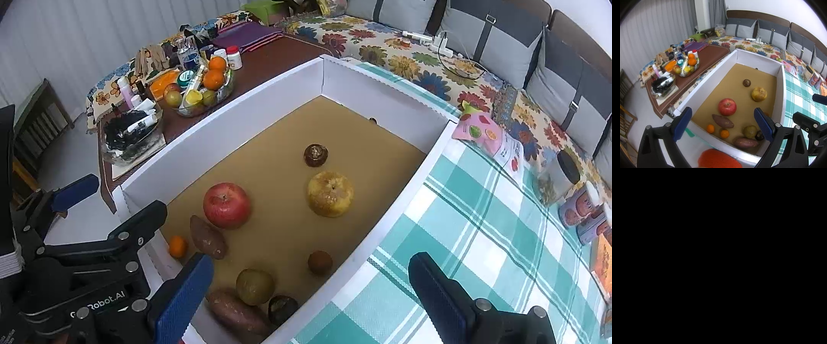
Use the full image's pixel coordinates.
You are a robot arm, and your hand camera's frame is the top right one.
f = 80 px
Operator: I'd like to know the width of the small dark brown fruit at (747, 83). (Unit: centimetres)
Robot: 4.1 cm
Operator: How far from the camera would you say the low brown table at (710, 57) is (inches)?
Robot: 29.9 in
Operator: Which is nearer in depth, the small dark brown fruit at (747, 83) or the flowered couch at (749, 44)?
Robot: the small dark brown fruit
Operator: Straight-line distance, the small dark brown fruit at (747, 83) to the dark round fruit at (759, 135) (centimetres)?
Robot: 24.4 cm
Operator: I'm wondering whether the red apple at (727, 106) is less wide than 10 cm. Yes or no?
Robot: yes
